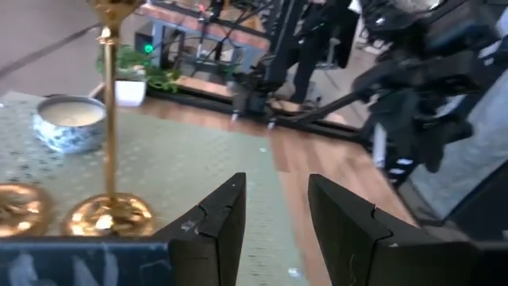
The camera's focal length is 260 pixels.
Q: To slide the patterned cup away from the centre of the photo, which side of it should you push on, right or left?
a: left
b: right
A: b
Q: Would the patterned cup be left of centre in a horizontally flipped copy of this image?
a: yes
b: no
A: b
